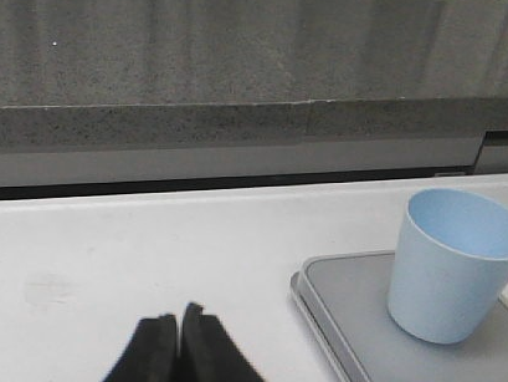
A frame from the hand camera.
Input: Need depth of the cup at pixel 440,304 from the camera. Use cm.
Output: Roughly 38.3 cm.
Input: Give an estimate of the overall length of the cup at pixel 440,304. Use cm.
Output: Probably 10.1 cm.
